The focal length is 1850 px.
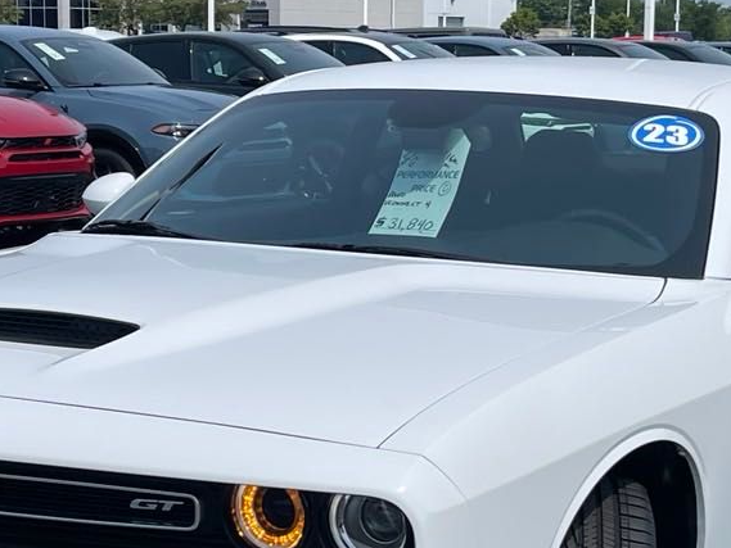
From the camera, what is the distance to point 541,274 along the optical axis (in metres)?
3.97

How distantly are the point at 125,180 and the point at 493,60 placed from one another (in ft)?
3.48

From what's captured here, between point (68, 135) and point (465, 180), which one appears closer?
point (465, 180)

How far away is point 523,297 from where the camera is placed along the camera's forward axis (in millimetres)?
3789

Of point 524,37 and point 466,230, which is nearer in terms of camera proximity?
point 466,230

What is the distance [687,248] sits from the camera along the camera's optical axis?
13.2 ft

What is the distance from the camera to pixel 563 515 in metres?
3.04

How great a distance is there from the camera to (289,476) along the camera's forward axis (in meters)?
2.74

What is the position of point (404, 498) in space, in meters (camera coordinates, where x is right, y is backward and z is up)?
(0.06, -2.70, -0.33)

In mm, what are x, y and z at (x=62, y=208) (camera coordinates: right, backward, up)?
(-2001, -12210, 431)

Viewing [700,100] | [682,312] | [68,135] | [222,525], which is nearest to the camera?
[222,525]

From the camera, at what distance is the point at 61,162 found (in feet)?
40.1

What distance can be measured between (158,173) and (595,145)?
121cm

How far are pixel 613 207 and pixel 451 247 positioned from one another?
0.38 meters

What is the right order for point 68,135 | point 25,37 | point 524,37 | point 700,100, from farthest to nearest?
point 524,37 → point 25,37 → point 68,135 → point 700,100

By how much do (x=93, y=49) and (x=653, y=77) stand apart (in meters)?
10.6

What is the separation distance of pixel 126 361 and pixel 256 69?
43.5 feet

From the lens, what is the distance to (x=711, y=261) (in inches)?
157

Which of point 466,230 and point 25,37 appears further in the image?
point 25,37

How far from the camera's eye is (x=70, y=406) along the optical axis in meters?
2.92

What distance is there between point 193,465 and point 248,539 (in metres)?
0.15

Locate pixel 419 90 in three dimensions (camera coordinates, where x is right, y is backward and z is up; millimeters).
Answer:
(135, -4654, 459)

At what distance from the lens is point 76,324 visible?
11.2 ft
